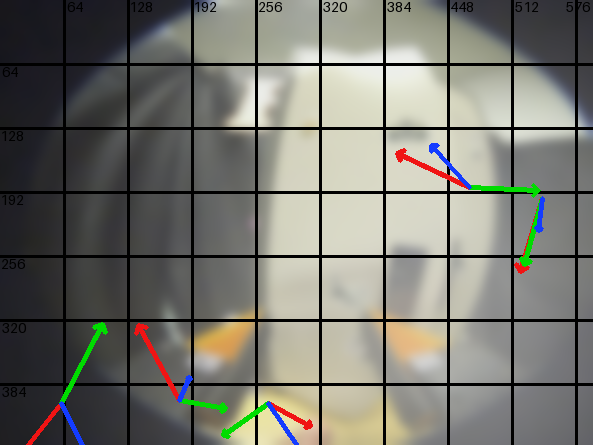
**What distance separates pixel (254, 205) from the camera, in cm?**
67.3cm

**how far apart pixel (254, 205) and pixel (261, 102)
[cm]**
44.7cm

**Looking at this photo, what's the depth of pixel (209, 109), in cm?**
62.6cm

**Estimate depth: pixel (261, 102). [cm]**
61.0cm

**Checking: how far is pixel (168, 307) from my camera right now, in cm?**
58.7cm

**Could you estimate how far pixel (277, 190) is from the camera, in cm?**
29.2cm

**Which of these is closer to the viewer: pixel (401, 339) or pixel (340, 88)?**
pixel (401, 339)

